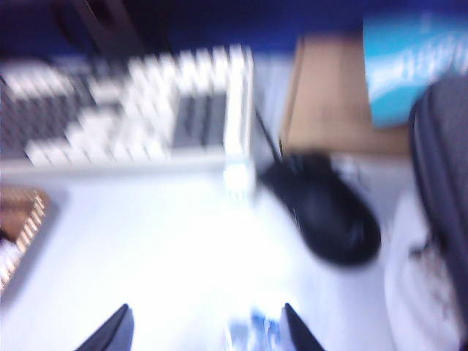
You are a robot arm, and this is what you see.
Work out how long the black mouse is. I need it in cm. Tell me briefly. Roughly 11.3 cm.
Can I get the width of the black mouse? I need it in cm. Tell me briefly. Roughly 5.5 cm.
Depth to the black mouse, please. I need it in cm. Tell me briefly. It's roughly 26.6 cm from the lens.
